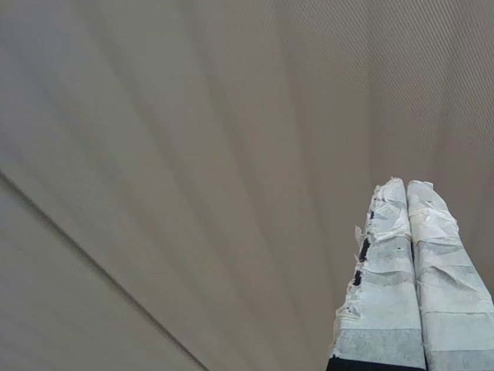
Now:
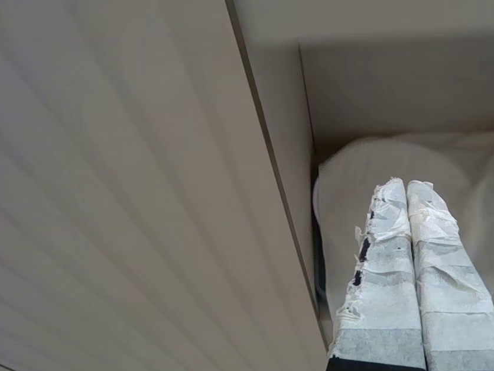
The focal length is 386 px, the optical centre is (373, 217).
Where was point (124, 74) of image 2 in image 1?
out of view
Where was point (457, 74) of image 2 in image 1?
out of view
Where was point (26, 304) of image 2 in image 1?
[202, 173]
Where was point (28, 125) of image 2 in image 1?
out of view
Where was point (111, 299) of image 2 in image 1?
[321, 170]
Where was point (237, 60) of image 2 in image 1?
out of view
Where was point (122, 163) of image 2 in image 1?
out of view
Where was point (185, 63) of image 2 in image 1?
out of view
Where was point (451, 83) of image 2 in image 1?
out of view
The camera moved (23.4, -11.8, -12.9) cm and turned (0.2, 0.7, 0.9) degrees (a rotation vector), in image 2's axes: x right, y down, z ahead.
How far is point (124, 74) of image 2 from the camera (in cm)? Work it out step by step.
In image 1: out of view, so can't triangulate
Depth ≈ 22.2 cm
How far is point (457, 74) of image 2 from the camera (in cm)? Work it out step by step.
In image 1: out of view, so can't triangulate
Depth ≈ 66.0 cm
